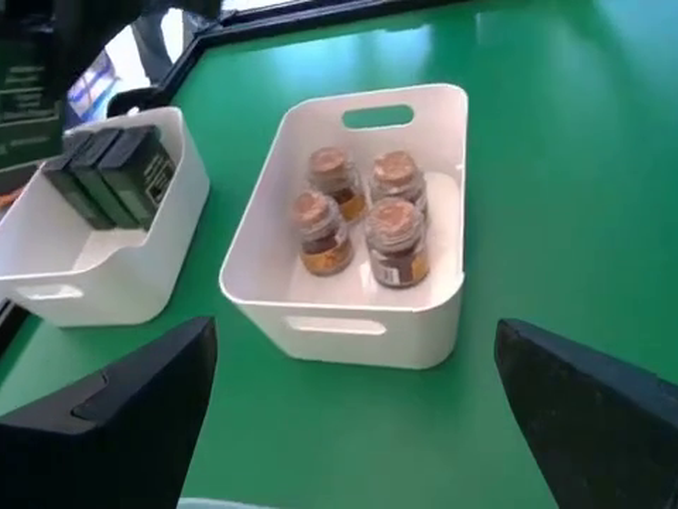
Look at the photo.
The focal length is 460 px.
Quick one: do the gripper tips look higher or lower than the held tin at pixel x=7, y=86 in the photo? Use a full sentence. The gripper tips are lower in the photo.
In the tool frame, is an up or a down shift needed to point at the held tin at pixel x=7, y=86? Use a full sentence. For pointing at the held tin at pixel x=7, y=86, the required vertical shift in gripper coordinates is up.
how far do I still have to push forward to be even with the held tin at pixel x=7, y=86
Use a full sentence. Moving straight along its axis, the tool tip reaches the level of the held tin at pixel x=7, y=86 after 175 mm.
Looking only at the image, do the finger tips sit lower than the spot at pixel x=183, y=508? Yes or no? No.
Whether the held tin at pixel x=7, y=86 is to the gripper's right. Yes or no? no
